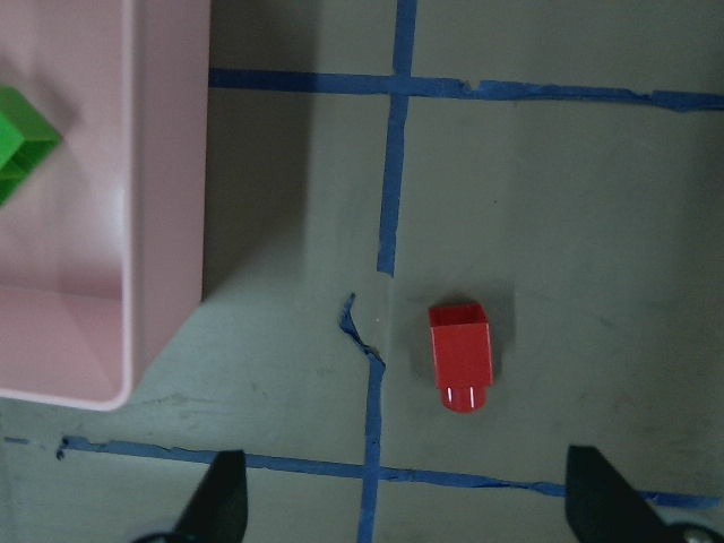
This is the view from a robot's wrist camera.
### Before approaching the green brick, how far must I move horizontally and vertically to be lined up?
A) 184 mm to the left, 113 mm down
B) 184 mm to the right, 113 mm up
C) 184 mm to the right, 113 mm down
D) 184 mm to the left, 113 mm up
D

### how far ahead along the gripper direction is the green brick
A) 120 mm
B) 498 mm
C) 310 mm
D) 193 mm
A

